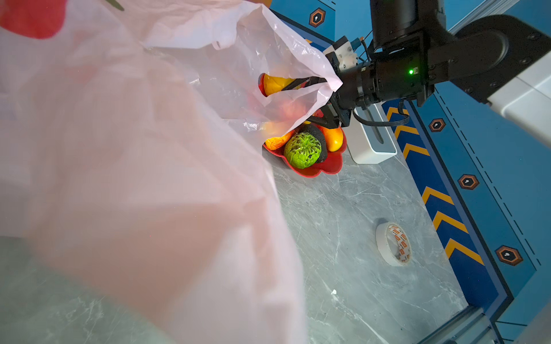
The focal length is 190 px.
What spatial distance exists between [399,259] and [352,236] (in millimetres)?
145

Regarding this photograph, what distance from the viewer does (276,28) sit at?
233 millimetres

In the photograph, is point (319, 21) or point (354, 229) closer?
point (354, 229)

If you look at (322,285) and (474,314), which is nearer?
(322,285)

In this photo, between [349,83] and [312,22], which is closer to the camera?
[349,83]

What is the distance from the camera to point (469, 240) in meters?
0.582

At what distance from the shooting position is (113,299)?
22.0cm

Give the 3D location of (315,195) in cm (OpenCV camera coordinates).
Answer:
(10.2, 5.5, 42.3)

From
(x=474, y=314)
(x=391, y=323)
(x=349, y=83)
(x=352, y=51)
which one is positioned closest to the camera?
(x=349, y=83)

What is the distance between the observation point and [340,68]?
1.115 ft

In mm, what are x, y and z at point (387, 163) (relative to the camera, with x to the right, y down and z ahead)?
(381, -15, 618)

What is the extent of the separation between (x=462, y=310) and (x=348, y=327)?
1.365 ft

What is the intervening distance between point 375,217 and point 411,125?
0.461 m

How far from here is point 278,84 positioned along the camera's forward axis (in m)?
0.388

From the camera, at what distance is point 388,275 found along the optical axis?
434mm

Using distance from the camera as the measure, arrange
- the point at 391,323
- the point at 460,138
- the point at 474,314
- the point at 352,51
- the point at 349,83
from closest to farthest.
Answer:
1. the point at 349,83
2. the point at 352,51
3. the point at 391,323
4. the point at 474,314
5. the point at 460,138

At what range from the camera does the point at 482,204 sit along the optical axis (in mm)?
565

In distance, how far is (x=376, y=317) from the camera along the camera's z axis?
1.235ft

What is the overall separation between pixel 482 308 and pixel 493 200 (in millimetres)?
288

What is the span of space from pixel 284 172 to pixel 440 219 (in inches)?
23.99

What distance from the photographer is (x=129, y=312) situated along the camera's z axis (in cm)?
22.2

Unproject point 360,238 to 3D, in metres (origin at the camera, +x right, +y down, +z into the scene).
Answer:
(0.209, 0.148, 0.439)

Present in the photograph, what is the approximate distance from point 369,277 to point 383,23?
423 millimetres
